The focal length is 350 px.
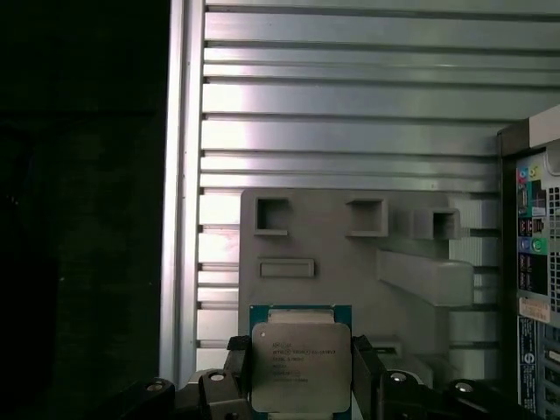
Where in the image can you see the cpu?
(299,366)

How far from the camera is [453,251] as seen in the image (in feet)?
1.203

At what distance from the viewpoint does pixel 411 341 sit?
355mm

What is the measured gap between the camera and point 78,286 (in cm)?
116.4

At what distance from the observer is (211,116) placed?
14.66 inches

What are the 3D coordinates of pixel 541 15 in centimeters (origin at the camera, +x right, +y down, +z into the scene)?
(29.1, -22.0, 38.1)

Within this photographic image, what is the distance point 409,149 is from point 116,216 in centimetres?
106.7

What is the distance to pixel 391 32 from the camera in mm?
377

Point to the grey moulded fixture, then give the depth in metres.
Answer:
(350,263), 0.358 metres

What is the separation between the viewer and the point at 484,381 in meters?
0.362

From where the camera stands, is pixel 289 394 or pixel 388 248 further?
pixel 388 248

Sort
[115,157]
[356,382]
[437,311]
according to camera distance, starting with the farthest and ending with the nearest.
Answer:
[115,157] > [437,311] > [356,382]

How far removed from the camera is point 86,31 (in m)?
1.200

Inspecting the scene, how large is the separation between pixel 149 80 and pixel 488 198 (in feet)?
3.782

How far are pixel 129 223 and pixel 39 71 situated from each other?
0.618 meters

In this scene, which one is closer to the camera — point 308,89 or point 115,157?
point 308,89

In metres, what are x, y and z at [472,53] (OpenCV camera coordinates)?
(0.214, -0.176, 0.378)

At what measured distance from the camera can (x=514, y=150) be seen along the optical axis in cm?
33.6

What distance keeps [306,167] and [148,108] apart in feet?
3.286
